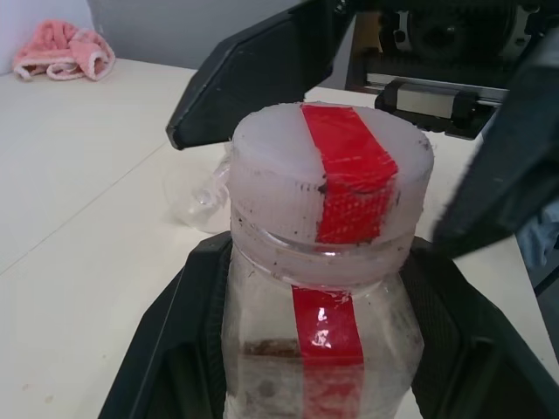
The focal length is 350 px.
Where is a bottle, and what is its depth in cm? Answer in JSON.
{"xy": [323, 342], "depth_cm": 6.1}
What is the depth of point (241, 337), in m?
0.063
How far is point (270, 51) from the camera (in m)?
0.094
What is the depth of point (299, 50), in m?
0.103
